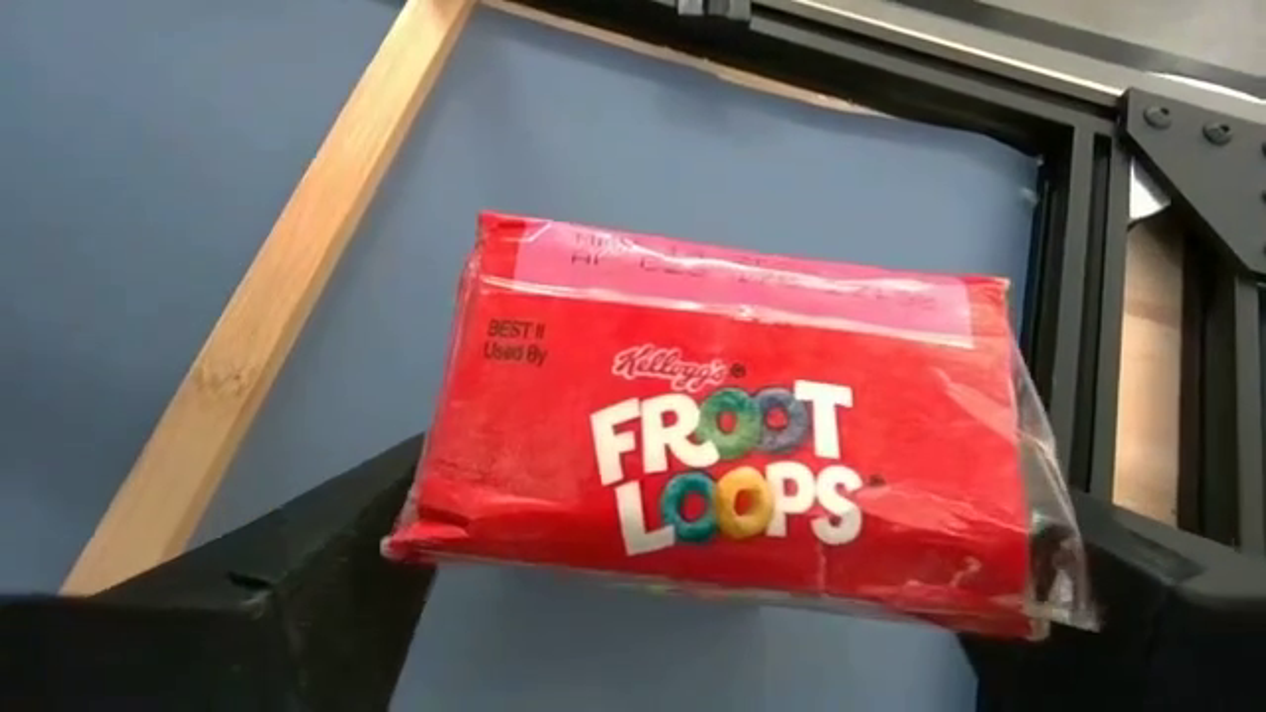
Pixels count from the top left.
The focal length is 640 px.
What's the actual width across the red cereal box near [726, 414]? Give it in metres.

~0.040 metres.

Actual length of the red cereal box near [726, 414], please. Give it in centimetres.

~6.8 centimetres.

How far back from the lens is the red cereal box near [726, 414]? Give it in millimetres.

~72 millimetres.

